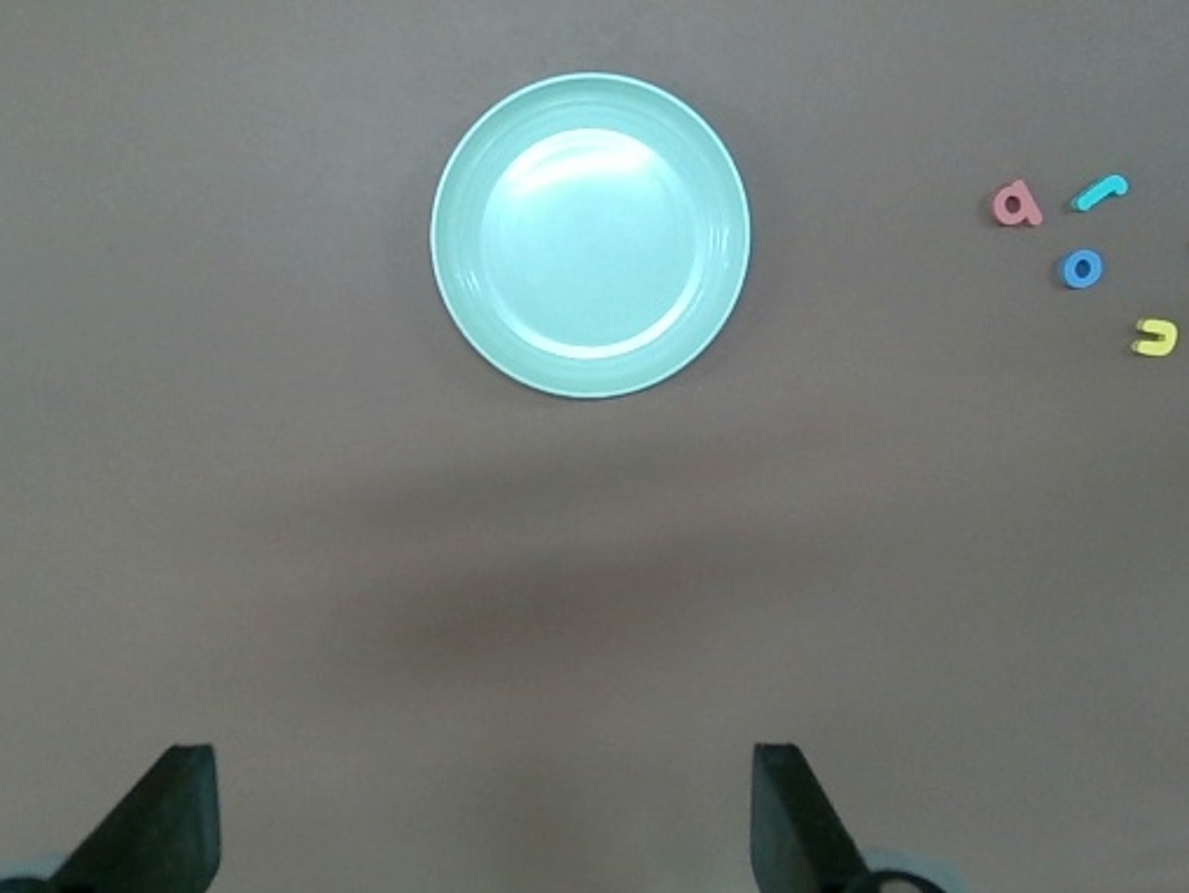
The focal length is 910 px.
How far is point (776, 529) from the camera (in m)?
0.62
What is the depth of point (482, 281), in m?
0.58
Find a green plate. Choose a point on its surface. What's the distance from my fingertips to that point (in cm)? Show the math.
Where the fingertips would meet: at (487, 764), depth ≈ 16.4 cm
Green plate: at (592, 213), depth ≈ 57.9 cm
Forward = object depth − fingertip depth = 57.9 − 16.4 = 41.5 cm
Right of the fingertips ≈ 4.1 cm
Down from the fingertips ≈ -19.5 cm
Distance = √(forward² + right² + down²) = √(41.5² + 4.1² + (-19.5)²) = 46.0 cm
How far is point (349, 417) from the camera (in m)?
0.61
